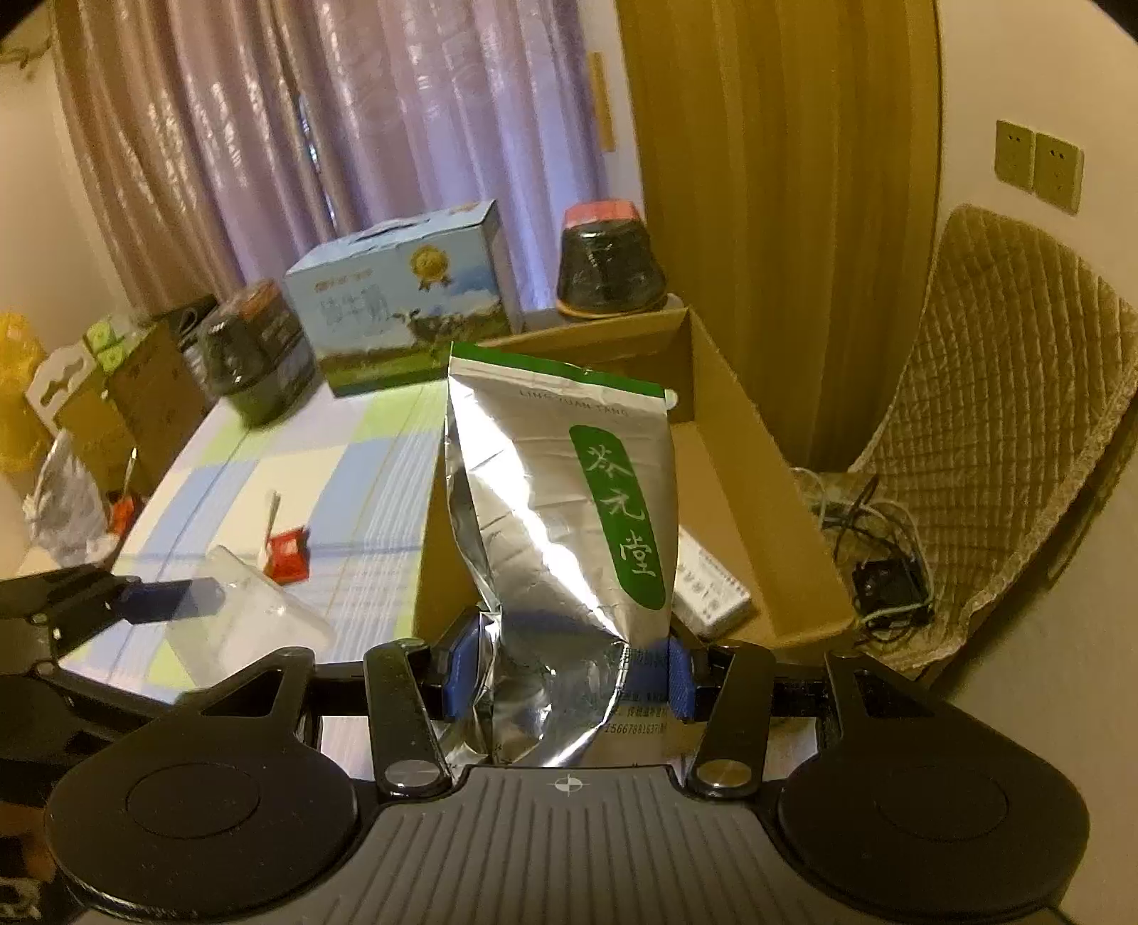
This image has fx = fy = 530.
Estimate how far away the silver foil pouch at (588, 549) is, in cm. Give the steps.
Physical span ~ 5.2 cm
Opposite edges: (464, 558), (677, 544)
Apparent span = sqrt((677 - 464)**2 + (558 - 544)**2) = 213 px
Depth = focal length * physical span / apparent span = 530 * 5.2 / 213 = 12.9 cm
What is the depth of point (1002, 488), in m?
0.53
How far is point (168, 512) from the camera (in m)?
0.59
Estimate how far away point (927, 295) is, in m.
0.65
